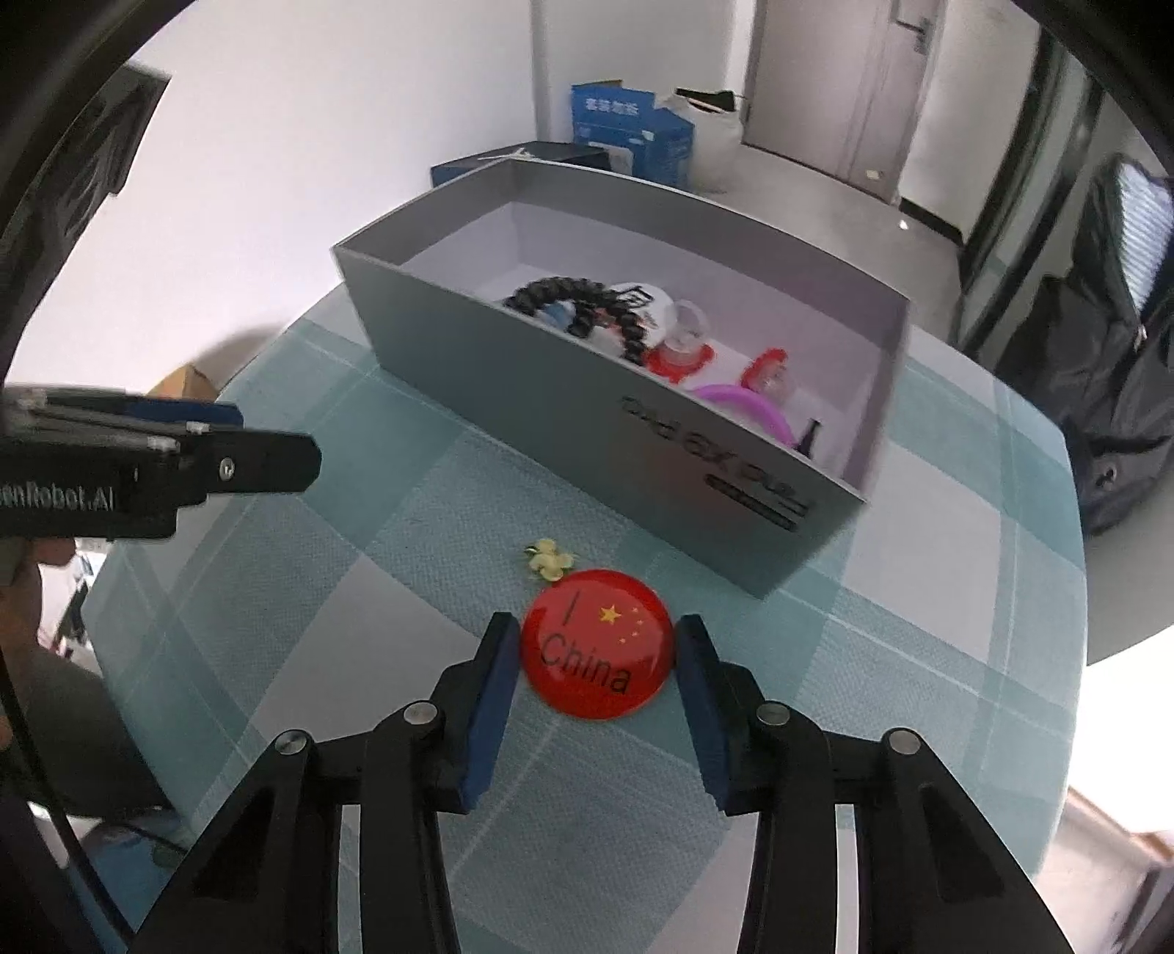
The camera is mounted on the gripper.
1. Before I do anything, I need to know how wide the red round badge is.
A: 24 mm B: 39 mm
B
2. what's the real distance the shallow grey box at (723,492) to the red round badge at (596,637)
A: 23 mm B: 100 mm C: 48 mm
C
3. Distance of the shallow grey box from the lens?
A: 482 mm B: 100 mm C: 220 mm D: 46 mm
B
